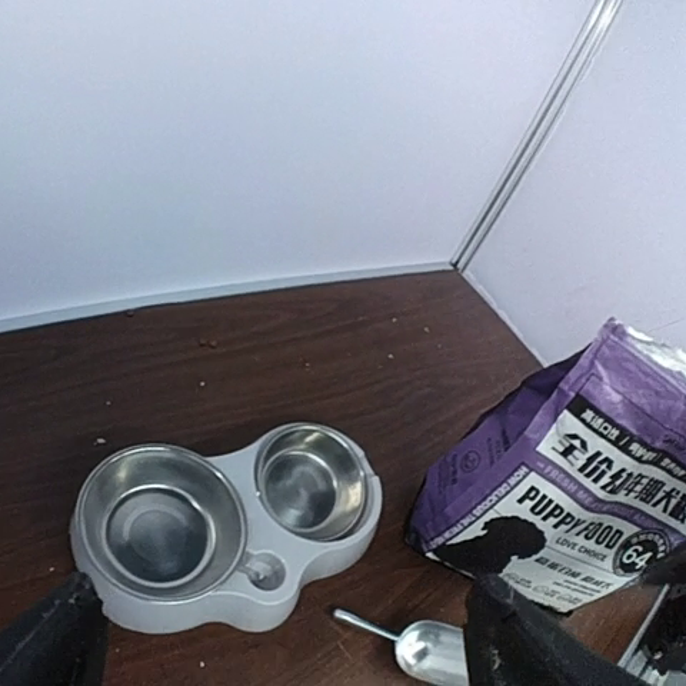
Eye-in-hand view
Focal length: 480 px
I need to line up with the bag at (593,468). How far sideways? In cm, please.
Right 24.4cm
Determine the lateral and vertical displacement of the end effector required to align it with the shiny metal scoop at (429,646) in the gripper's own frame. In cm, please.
Right 13.3cm; down 31.0cm
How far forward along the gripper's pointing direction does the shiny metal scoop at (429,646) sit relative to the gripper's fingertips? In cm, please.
17.1cm
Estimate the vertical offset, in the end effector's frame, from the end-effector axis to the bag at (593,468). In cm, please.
Down 12.4cm
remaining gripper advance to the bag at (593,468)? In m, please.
0.194m
